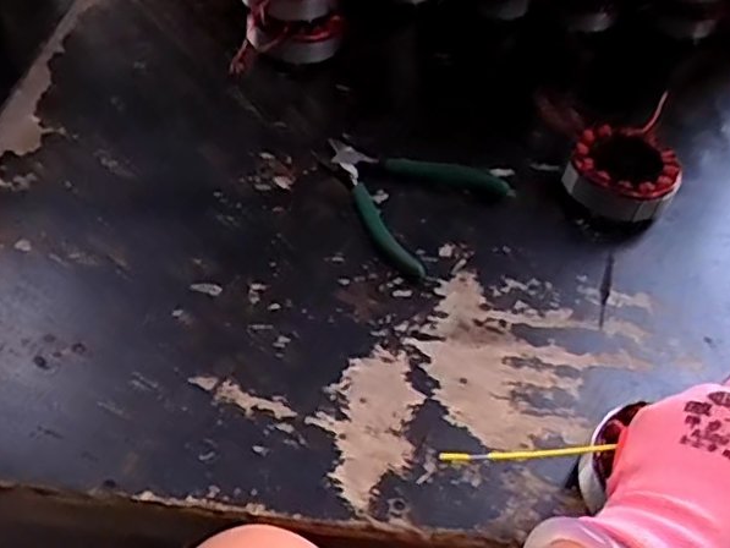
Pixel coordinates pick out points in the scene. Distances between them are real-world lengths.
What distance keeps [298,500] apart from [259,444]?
0.134 feet

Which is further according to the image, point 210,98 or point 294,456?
point 210,98

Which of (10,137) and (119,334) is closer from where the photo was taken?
(119,334)

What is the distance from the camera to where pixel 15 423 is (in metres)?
0.408

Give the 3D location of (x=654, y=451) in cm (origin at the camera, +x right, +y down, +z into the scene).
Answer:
(14.2, 8.7, 36.2)

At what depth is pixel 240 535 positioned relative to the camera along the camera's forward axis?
0.363 m

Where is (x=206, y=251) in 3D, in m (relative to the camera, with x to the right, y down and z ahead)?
(-0.111, -0.016, 0.510)

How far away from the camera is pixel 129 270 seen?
0.494 meters

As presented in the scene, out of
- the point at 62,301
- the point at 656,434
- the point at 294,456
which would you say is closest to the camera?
the point at 656,434

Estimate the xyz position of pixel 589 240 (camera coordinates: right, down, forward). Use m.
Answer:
(0.176, -0.026, 0.578)

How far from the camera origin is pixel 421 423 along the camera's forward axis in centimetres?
44.2

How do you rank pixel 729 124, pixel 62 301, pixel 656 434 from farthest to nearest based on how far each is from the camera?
pixel 729 124 > pixel 62 301 > pixel 656 434

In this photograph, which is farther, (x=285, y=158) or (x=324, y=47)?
(x=324, y=47)

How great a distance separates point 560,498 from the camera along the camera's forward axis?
1.366 ft

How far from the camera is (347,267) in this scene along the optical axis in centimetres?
51.8

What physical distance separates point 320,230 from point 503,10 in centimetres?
37.1

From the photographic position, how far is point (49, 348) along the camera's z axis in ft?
1.446

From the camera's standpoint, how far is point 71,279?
476mm

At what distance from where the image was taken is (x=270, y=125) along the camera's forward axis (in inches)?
24.31

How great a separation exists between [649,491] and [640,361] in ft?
0.531

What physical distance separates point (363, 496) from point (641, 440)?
5.84 inches

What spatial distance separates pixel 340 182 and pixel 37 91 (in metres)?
0.263

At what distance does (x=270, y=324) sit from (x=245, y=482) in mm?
111
